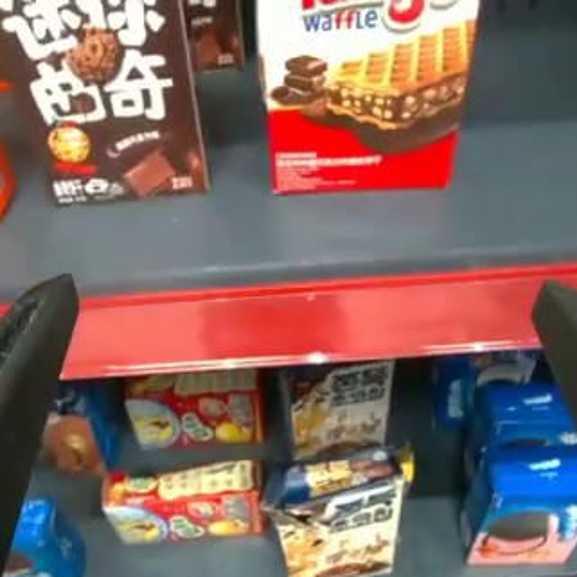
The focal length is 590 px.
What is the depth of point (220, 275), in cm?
27.4
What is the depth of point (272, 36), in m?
0.259
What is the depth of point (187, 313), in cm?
26.9
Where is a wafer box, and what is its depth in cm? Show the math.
Position in the image: (363, 62)
Opposite edges: (265, 96), (464, 96)
Apparent size = 464 - 265 = 199 px
Actual size: about 9.6 cm
Depth = focal length * actual size / apparent size = 590 * 9.6 / 199 = 28.5 cm
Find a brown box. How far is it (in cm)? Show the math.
Position in the image: (97, 56)
Opposite edges: (19, 105), (193, 87)
Apparent size = sqrt((193 - 19)^2 + (105 - 87)^2) = 175 px
Actual size: about 8.5 cm
Depth = focal length * actual size / apparent size = 590 * 8.5 / 175 = 28.7 cm
